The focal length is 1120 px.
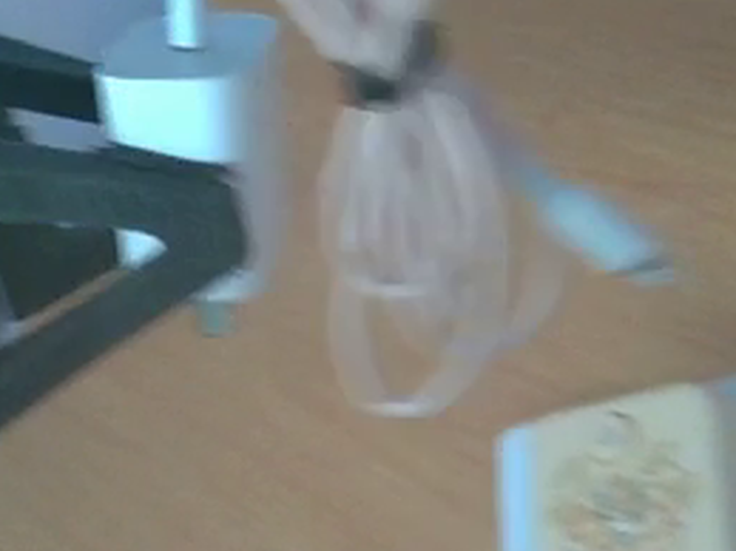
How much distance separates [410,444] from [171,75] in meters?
0.30

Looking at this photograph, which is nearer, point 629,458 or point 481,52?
point 629,458

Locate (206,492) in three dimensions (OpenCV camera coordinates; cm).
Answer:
(-7.8, 10.5, 52.9)

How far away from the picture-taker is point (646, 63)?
0.47m

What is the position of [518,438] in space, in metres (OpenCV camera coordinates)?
(0.052, 0.058, 0.396)

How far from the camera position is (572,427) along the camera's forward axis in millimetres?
318

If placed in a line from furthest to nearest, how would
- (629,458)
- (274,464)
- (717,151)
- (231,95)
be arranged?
(274,464) → (717,151) → (629,458) → (231,95)

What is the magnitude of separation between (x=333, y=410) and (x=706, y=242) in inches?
6.81

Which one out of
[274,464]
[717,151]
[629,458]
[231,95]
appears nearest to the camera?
[231,95]

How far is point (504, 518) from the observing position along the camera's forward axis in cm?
42.3

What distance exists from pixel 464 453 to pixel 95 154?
0.938 ft

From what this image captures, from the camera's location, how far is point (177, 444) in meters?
0.55

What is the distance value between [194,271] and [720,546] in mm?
160

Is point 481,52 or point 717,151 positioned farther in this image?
point 481,52

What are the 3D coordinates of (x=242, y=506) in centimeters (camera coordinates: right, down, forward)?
(-5.8, 10.7, 50.9)

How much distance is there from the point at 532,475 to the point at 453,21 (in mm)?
289

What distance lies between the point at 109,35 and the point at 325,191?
0.898 ft

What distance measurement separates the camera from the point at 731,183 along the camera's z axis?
42.3 cm

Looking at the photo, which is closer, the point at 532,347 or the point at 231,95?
the point at 231,95

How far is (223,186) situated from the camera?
190 mm

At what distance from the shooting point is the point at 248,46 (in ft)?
0.66

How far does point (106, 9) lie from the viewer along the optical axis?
0.74 meters

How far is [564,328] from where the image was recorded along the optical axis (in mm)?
441
